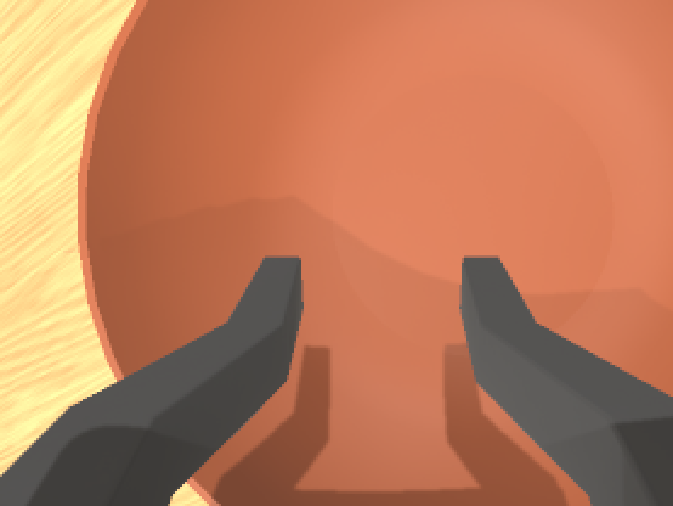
i need the depth for the bowl at column 474, row 117
A: 156.1 centimeters
B: 35.4 centimeters
C: 74.4 centimeters
D: 16.9 centimeters
D
i need the depth for pixel column 652, row 319
A: 8.5 centimeters
B: 16.0 centimeters
B
i need the depth for pixel column 360, row 210
A: 18.2 centimeters
B: 60.0 centimeters
C: 33.1 centimeters
D: 10.1 centimeters
A
